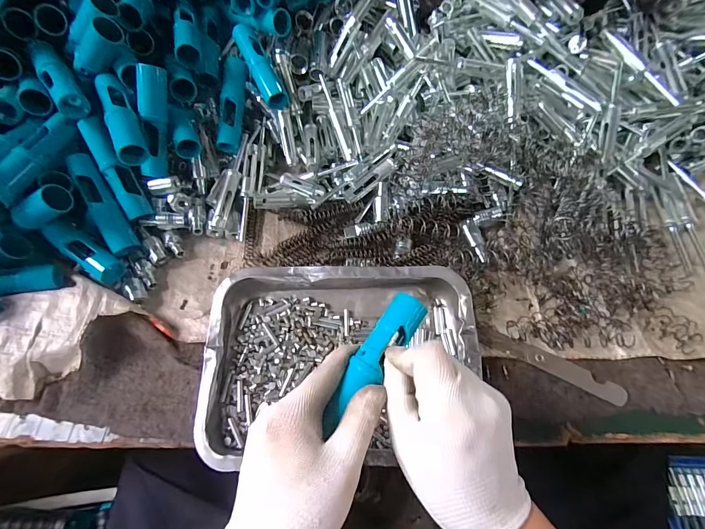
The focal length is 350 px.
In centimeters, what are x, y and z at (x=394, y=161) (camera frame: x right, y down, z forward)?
(5.2, -12.8, 44.3)

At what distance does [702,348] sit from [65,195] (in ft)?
2.16

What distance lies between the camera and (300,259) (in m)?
0.43

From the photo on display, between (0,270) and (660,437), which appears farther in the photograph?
(0,270)

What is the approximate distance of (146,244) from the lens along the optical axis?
1.383 feet

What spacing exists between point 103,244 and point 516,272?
0.48 meters

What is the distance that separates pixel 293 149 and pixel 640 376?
0.46 meters

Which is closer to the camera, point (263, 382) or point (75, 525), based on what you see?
point (263, 382)

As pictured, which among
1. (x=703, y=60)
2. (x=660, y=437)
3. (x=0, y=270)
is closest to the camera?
(x=660, y=437)

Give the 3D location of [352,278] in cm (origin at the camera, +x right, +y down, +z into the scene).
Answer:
(0.0, 1.4, 36.2)

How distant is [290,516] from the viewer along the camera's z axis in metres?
0.20

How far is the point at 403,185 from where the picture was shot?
0.44 meters

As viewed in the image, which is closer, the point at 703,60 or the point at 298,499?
the point at 298,499

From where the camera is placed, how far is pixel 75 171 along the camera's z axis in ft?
1.31

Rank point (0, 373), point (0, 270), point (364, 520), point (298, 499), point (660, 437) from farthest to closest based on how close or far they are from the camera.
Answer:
point (364, 520)
point (0, 270)
point (0, 373)
point (660, 437)
point (298, 499)

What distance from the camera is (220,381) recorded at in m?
0.34

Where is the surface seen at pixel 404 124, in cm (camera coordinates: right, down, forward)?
(6.8, -18.3, 46.4)

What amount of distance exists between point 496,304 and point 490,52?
33.6 centimetres

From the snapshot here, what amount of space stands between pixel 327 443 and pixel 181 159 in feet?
1.26

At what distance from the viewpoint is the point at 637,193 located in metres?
0.43

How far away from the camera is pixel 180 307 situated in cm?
40.8

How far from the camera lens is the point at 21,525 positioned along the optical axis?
0.44 meters

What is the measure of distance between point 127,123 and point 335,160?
0.24 metres
